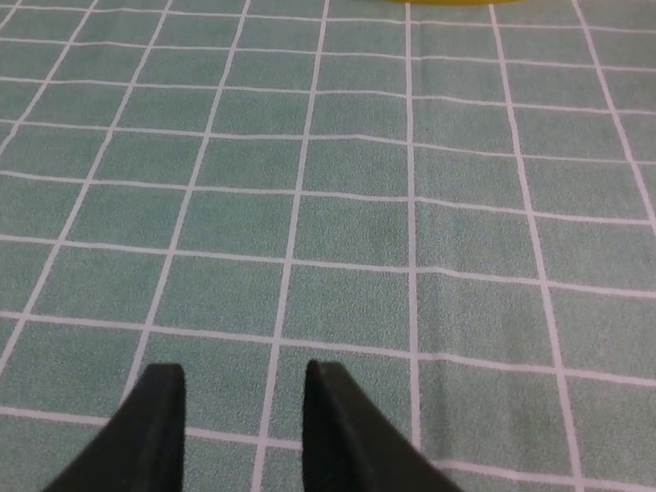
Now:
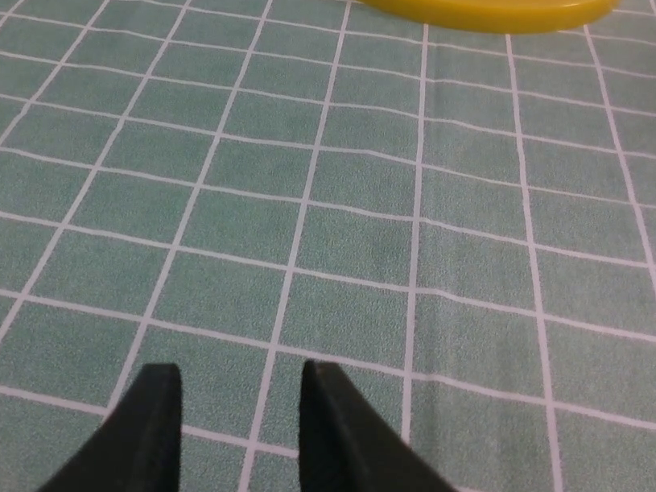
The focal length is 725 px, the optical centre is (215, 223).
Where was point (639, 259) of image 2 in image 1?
[641, 217]
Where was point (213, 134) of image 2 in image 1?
[202, 135]
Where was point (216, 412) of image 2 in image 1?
[224, 412]
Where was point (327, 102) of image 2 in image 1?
[313, 91]
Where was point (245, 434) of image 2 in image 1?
[255, 431]
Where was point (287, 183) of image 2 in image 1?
[279, 176]
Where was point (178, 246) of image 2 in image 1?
[174, 250]
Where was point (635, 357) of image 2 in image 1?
[644, 316]
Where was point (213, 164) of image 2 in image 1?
[204, 165]
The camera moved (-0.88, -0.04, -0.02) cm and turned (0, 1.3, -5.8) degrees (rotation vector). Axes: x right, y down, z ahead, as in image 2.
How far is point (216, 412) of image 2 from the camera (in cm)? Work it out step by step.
In image 1: (224, 412)
Lens distortion: small
Corrected for the turn = (224, 412) rotated by (0, -1.3, 5.8) degrees = (188, 411)
Shift in x = 188 - 216 = -28 px
Pixels from centre = 188 - 215 = -27 px
Depth = (focal length * move right - pixels from centre * move ahead) / shift = (725 * (-0.88) - (-27) * (-0.02)) / (-28) = (-638 - 0.54) / (-28) = -638.54 / (-28) = 22.8 cm
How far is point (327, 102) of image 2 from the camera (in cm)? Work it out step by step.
In image 1: (313, 91)
Lens distortion: small
Corrected for the turn = (313, 91) rotated by (0, -1.3, 5.8) degrees = (309, 101)
Shift in x = 309 - 327 = -18 px
Pixels from centre = 309 - 215 = 94 px
Depth = (focal length * move right - pixels from centre * move ahead) / shift = (725 * (-0.88) - 94 * (-0.02)) / (-18) = (-638 - (-1.88)) / (-18) = -636.12 / (-18) = 35.3 cm
